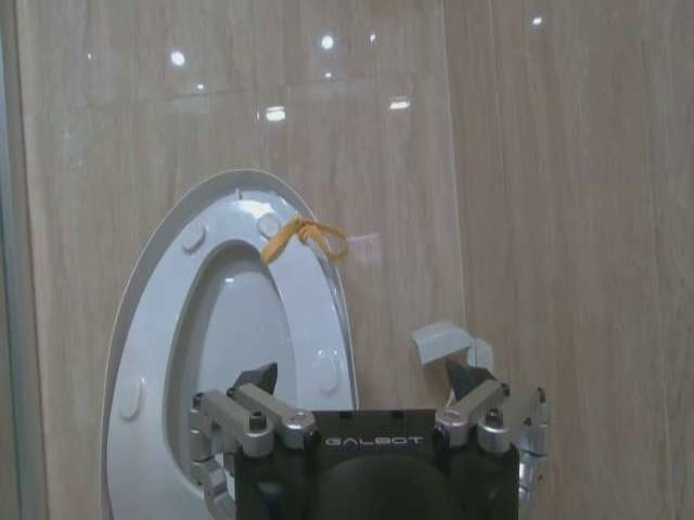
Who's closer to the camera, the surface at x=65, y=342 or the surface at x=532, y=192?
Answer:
The surface at x=532, y=192.
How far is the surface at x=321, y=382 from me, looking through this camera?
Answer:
Roughly 52.8 centimeters.
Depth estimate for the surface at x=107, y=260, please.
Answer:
89.0 centimeters from the camera.
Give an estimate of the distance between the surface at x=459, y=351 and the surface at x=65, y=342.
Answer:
Just about 95.7 centimeters.
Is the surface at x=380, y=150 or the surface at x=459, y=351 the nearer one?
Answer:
I'd say the surface at x=459, y=351.
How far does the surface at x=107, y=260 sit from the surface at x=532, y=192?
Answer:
Just about 96.2 centimeters.
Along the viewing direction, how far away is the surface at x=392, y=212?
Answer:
Maybe 90.6 centimeters.
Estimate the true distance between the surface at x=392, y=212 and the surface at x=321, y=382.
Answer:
~46.8 centimeters
